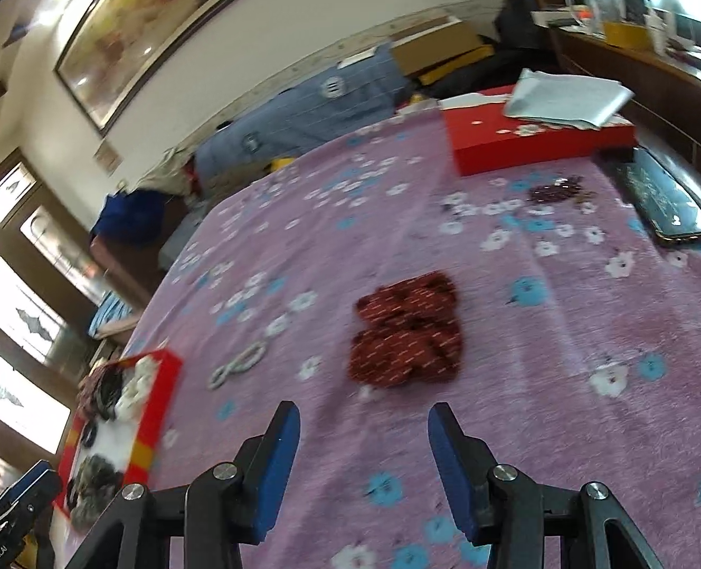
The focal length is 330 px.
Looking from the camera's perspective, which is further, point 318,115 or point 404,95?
point 318,115

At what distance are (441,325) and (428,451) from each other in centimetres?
8.0

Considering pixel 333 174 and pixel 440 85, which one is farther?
pixel 440 85

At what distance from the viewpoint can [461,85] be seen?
3.096 feet

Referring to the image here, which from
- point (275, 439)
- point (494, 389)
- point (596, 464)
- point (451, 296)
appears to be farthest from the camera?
point (451, 296)

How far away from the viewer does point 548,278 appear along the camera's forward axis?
20.7 cm

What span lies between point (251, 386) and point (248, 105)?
2003 millimetres

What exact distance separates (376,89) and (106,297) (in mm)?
3008

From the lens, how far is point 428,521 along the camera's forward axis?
13.9 cm

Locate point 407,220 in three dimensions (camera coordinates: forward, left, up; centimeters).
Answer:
(33.6, -6.0, 6.9)

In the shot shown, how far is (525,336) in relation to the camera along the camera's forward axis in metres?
0.188

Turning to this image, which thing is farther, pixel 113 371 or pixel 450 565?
pixel 113 371

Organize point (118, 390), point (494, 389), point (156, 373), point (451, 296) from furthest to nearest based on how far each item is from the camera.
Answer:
point (118, 390), point (156, 373), point (451, 296), point (494, 389)

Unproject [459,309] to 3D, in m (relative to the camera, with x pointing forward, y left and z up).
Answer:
(0.229, -0.080, -0.018)

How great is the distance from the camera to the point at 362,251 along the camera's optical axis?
334 mm

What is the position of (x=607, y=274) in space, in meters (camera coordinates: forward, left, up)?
(0.183, -0.187, 0.014)

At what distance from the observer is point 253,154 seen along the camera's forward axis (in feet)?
5.545

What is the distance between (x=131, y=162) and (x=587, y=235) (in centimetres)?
305.0

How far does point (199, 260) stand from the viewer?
1.848ft

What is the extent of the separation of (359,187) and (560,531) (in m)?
0.439

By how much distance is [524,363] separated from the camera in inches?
6.94

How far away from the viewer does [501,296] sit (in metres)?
0.219

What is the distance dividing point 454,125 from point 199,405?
0.452 m
